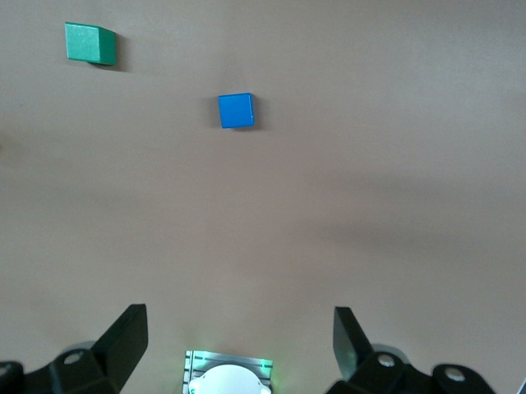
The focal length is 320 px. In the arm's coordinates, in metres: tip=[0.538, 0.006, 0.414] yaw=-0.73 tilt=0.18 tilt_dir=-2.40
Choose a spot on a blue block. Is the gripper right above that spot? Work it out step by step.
Blue block: pixel (236, 111)
Going straight down, the gripper lands at: (260, 162)
Gap right in the picture ≈ -0.035 m
Gap up in the picture ≈ 0.090 m
Picture right, in the arm's axes = (cos(yaw), sin(yaw)) = (cos(-0.73), sin(-0.73)) = (0.745, -0.667)
Picture up, in the arm's axes = (-sin(yaw), cos(yaw)) = (0.667, 0.745)
Move = gap right × picture right + gap up × picture up = -0.035 × (0.745, -0.667) + 0.090 × (0.667, 0.745) = (0.034, 0.090) m
New position = tip + move = (0.538, 0.006) + (0.034, 0.090) = (0.572, 0.096) m
Length of the move = √(0.034² + 0.090²) = 0.096 m
Lined up (within 0.02 m)? 0.096 ≥ 0.02, so no
